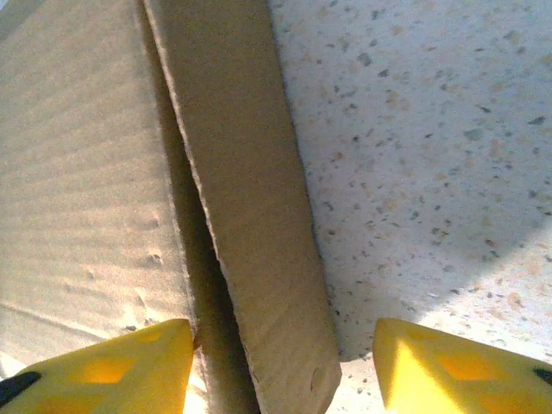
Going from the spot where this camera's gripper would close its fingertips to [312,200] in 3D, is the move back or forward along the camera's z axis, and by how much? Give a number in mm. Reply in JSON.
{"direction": "forward", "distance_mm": 39}

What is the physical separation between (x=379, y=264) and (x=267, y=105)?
69mm

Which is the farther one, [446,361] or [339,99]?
[339,99]

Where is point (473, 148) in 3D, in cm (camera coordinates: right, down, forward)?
(5.7, -1.8, 9.7)

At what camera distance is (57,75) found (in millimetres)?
117

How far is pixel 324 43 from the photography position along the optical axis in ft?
0.370

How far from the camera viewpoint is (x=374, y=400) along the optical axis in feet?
0.466

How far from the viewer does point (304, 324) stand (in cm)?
12.2

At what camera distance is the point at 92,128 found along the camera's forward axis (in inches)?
4.30

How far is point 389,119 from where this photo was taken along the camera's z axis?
0.108 metres

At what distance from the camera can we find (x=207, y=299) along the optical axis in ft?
0.317

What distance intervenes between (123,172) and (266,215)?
4.6 cm

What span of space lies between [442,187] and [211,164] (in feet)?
0.231

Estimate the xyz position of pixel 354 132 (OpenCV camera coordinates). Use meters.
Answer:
(0.026, -0.027, 0.116)

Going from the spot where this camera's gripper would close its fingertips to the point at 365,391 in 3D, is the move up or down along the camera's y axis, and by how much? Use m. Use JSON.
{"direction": "down", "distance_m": 0.043}

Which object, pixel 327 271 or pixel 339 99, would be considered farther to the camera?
pixel 327 271

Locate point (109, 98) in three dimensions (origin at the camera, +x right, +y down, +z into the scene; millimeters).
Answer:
(-49, -33, 99)

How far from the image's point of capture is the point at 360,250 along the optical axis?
12.7 cm

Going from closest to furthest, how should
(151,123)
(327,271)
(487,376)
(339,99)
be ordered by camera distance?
(487,376)
(151,123)
(339,99)
(327,271)

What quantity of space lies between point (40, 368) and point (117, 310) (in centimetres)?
6.1

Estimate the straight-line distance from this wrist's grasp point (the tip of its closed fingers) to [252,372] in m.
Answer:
0.015

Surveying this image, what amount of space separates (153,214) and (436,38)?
9.5 centimetres

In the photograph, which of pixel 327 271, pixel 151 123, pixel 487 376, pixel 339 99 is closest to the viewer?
pixel 487 376

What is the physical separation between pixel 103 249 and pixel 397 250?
0.106 meters

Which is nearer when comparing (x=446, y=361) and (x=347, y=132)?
(x=446, y=361)

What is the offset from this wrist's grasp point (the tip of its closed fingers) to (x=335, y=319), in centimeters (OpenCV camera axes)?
(2.3, 1.1, 4.9)

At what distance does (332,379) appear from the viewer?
138 mm
